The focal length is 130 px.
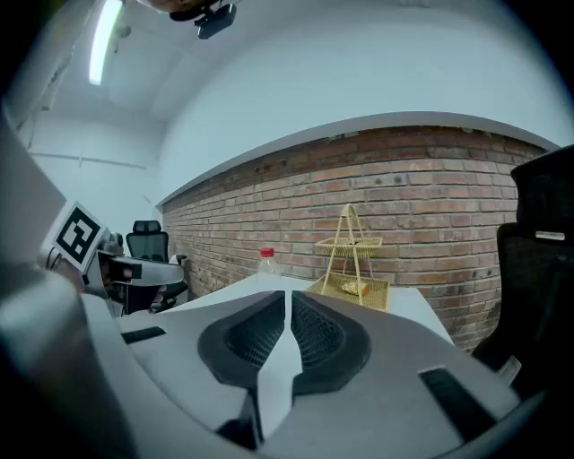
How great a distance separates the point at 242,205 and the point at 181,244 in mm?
1191

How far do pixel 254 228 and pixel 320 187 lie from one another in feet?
1.471

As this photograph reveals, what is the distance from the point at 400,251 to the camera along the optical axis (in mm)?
452

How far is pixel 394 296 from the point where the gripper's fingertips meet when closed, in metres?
0.536

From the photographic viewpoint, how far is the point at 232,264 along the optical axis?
915 mm

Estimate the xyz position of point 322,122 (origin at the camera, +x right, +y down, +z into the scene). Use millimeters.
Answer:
(140, -414, 463)

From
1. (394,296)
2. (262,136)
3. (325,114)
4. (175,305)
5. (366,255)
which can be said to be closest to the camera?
(366,255)

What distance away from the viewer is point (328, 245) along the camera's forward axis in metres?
0.397

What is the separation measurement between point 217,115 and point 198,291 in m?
1.676

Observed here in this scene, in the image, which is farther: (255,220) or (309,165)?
(255,220)

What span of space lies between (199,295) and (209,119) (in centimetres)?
169.9

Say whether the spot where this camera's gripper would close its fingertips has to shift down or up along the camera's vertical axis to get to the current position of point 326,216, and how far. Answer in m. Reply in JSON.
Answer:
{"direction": "up", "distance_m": 0.092}

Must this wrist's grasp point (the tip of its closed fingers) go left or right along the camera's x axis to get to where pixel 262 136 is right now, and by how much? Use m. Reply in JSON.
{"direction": "left", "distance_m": 0.120}

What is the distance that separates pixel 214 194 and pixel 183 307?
0.870 metres

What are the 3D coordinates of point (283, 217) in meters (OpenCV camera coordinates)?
(-0.020, -0.040, 0.707)

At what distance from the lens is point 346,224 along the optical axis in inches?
22.05

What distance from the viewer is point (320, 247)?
0.422 m

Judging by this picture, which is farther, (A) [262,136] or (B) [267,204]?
(B) [267,204]

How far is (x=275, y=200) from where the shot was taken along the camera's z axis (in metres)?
0.731

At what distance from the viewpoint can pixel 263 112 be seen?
0.601m

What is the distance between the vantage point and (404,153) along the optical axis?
0.427 m

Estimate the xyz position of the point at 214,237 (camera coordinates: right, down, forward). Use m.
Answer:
(-0.588, 0.097, 1.017)

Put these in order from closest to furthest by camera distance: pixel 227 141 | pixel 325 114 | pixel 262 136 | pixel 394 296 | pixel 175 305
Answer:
pixel 394 296 < pixel 325 114 < pixel 262 136 < pixel 227 141 < pixel 175 305

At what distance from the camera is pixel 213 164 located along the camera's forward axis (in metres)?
0.806

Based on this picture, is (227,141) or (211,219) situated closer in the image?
(227,141)

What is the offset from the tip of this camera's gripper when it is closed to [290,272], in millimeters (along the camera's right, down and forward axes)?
(19, 194, 585)

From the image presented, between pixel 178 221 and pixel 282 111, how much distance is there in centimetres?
171.1
